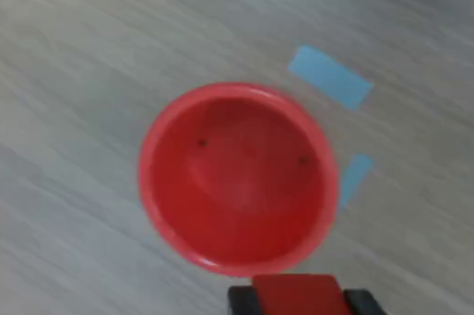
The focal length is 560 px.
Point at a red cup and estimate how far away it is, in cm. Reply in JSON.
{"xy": [238, 170], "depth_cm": 33.6}
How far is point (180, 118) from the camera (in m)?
0.276
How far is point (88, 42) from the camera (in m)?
0.348
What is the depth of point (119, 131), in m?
0.356
